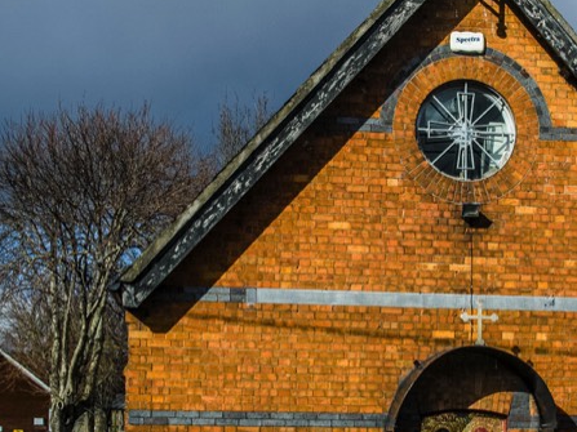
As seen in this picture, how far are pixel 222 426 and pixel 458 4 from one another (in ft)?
17.7

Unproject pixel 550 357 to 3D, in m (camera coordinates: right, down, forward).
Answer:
(2.87, 1.56, 14.27)

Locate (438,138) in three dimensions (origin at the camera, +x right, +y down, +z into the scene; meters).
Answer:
(1.68, -0.88, 14.88)

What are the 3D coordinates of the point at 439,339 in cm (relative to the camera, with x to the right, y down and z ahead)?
(164, 135, 1428)

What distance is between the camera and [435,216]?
14.6 m

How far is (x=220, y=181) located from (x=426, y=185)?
231cm

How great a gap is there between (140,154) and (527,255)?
2117cm

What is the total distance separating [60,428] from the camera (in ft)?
112

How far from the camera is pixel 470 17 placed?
15.0 m

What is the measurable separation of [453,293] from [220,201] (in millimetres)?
2711

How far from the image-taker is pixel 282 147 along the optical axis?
46.7ft

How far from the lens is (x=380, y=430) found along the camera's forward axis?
1401 cm

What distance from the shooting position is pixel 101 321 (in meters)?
34.5

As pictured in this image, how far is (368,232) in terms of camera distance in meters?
14.5

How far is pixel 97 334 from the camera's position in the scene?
34.5m

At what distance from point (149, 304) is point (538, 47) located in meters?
5.21

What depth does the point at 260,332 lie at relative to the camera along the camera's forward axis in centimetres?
1423

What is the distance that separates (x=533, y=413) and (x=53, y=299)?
22466 mm
